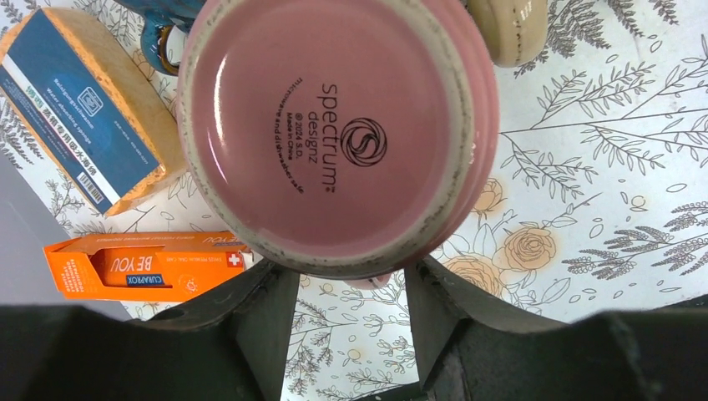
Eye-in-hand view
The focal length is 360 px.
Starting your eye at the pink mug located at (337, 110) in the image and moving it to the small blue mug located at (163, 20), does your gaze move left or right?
Left
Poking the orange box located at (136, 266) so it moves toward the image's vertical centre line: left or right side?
Left
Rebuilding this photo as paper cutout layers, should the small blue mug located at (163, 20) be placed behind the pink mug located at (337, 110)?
Yes
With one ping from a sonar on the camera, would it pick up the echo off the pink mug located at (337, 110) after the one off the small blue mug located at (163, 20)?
No
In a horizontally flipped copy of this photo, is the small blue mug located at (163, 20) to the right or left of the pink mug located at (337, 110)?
Right
